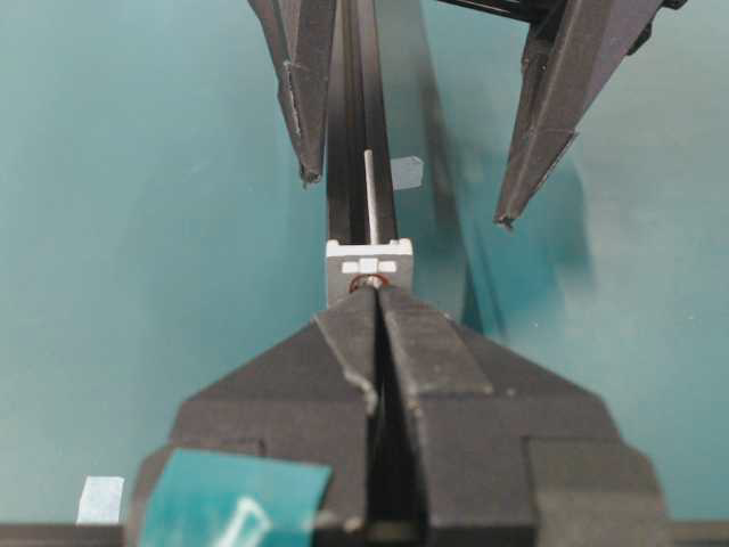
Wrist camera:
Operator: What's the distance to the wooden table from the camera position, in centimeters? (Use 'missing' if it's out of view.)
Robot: missing
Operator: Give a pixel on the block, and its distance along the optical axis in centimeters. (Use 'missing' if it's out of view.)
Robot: (x=369, y=259), 17.3 cm
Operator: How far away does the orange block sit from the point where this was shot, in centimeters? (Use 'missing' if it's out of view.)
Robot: missing
